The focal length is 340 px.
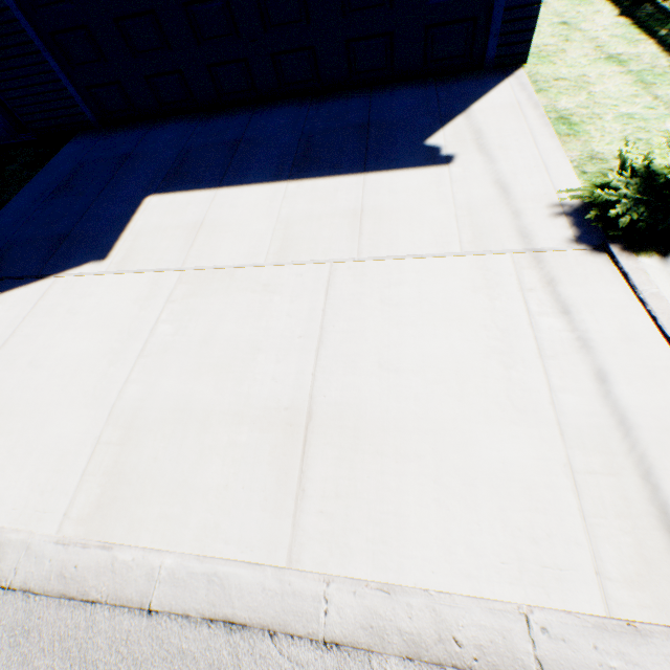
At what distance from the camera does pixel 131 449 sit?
10.6 ft

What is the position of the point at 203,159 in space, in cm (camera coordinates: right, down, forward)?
(-250, -334, 638)

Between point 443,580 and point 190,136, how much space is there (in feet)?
27.7

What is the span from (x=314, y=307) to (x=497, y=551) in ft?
9.09

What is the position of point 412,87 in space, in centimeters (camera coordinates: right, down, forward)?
(153, -486, 658)

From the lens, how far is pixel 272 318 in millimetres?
3891

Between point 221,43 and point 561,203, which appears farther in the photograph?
point 221,43

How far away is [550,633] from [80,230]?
7.67m

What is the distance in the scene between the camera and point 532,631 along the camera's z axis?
2.12 m

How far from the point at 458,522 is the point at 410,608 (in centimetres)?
65

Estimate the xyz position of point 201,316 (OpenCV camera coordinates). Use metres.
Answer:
(-1.63, -0.22, 4.10)

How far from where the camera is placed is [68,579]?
274 cm

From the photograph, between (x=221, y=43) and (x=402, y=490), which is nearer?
(x=402, y=490)

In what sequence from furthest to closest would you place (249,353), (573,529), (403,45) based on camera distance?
(403,45)
(249,353)
(573,529)

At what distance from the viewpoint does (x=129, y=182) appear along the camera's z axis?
6.37m

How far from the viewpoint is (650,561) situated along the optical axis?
7.23 feet

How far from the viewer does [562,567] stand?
2264 millimetres

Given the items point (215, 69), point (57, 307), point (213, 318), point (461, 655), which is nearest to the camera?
point (461, 655)

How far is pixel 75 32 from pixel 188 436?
28.2 feet

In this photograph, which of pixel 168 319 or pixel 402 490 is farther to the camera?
pixel 168 319

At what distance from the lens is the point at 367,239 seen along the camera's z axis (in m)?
4.41

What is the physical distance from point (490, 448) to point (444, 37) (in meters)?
7.29

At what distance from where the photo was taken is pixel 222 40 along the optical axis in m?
6.51
